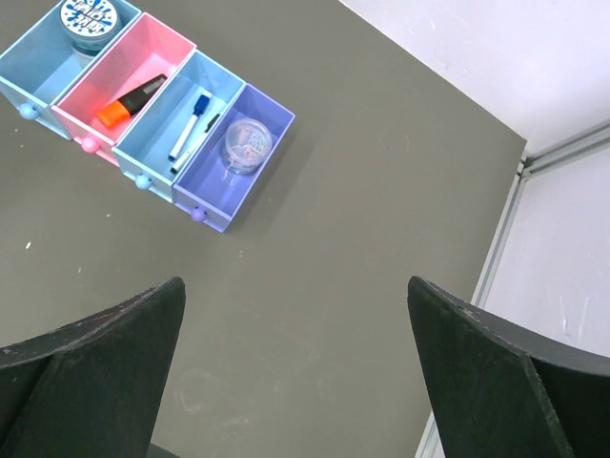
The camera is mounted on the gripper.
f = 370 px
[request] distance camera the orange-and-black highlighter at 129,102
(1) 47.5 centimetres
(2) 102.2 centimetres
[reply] (1) 47.5 centimetres
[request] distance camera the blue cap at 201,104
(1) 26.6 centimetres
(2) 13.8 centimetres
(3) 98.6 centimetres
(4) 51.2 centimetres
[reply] (4) 51.2 centimetres
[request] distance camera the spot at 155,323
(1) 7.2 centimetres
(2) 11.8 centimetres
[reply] (2) 11.8 centimetres
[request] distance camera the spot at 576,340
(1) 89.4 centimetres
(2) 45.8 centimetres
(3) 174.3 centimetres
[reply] (2) 45.8 centimetres
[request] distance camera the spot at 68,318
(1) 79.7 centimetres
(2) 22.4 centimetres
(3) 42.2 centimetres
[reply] (3) 42.2 centimetres
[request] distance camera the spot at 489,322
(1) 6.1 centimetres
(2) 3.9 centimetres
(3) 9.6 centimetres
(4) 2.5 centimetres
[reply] (3) 9.6 centimetres
